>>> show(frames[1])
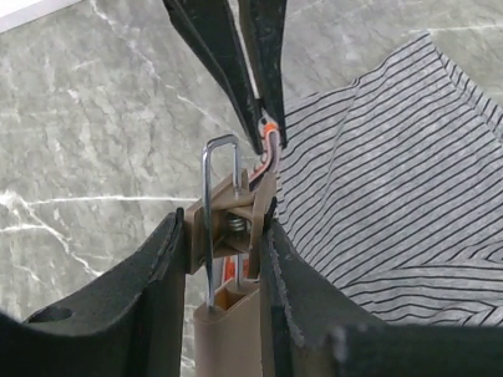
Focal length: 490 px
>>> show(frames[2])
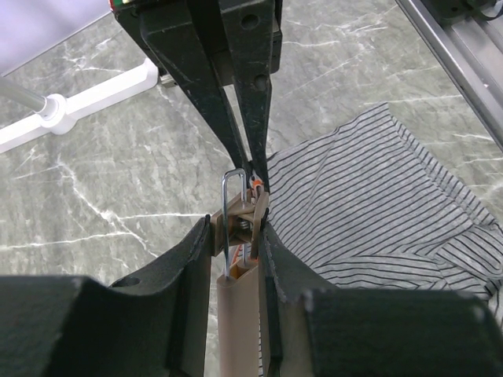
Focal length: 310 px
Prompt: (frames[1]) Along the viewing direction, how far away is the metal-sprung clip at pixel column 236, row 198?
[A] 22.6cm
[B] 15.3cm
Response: B

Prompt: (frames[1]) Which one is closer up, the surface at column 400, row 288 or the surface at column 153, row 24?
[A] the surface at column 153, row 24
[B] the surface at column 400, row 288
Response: B

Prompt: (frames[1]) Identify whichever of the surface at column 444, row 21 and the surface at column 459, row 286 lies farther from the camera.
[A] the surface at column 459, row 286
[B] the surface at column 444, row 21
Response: B

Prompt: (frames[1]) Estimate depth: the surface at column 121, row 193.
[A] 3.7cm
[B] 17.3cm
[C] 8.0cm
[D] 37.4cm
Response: D

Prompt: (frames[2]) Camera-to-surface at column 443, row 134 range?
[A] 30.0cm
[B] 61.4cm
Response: A

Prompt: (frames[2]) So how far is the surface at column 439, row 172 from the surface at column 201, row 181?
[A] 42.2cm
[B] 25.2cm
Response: B

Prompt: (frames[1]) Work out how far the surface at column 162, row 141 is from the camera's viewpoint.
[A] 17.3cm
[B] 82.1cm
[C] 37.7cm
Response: C

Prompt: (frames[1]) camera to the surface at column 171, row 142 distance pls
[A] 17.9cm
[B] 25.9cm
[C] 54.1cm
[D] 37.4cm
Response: D

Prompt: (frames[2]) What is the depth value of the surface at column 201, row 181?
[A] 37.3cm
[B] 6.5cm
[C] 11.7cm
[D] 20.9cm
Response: A

